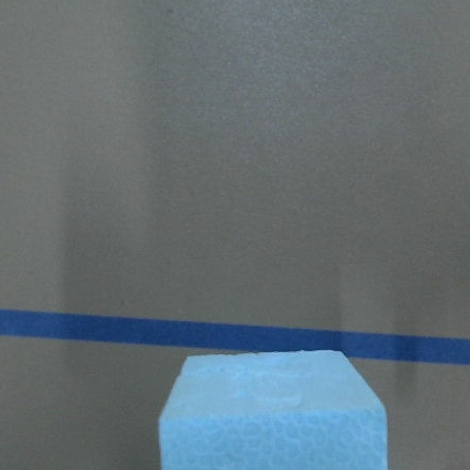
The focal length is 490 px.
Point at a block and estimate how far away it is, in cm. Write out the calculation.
Location: (258, 426)
Endpoints: (159, 425), (386, 425)
Size in the image = 386 - 159 = 227 px
Actual size ≈ 5.6 cm
Depth = focal length × actual size / size in the image = 490 × 5.6 / 227 = 12.1 cm
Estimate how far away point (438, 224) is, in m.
0.185
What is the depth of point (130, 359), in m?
0.188
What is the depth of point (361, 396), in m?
0.128
